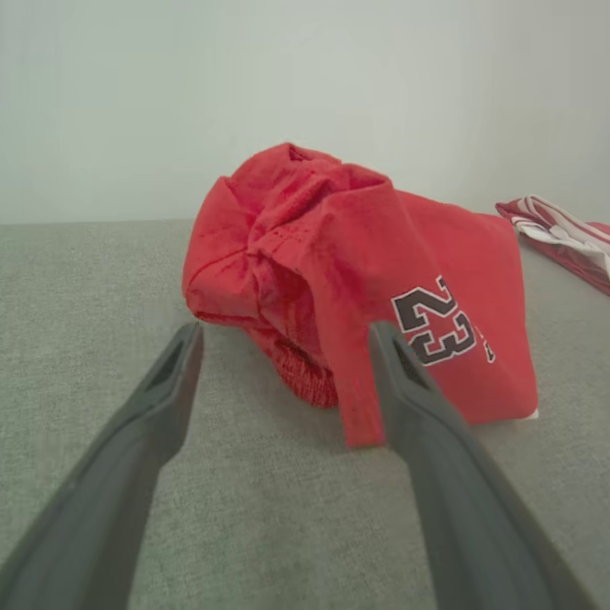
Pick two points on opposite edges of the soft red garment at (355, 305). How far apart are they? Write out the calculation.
Real span ≈ 17.9 cm
Edge pixels: (189, 245), (533, 371)
Apparent span = √((533 − 189)² + (371 − 245)²) = 366 px
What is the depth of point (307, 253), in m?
0.151
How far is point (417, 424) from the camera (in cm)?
7.9
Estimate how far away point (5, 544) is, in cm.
13.6
